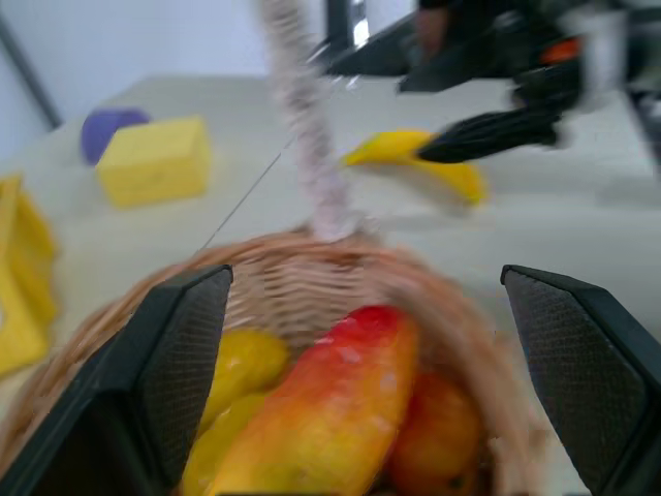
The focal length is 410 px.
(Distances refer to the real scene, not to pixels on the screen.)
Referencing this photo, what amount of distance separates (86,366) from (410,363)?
0.13m

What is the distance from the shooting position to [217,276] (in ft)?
0.31

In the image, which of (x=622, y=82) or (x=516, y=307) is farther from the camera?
(x=622, y=82)

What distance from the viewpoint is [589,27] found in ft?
0.67

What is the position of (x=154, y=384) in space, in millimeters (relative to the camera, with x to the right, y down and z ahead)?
(-27, 21, 62)

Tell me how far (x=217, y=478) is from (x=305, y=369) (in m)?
0.05

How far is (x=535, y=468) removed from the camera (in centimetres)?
11.2

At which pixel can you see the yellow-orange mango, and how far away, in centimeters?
(331,414), 14.5 centimeters

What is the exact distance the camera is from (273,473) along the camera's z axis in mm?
134

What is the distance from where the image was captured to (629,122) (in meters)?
0.47

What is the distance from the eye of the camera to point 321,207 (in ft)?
0.62

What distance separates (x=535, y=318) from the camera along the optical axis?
0.09 m

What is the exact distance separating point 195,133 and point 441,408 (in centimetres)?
40.1

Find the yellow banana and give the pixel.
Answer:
[413, 155]

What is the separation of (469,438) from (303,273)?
0.363ft

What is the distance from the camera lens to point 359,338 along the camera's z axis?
6.64 inches

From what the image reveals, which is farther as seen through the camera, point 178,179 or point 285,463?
point 178,179

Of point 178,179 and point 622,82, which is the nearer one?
point 622,82

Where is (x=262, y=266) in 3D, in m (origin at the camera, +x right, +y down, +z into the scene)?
(-0.036, 0.009, 0.220)
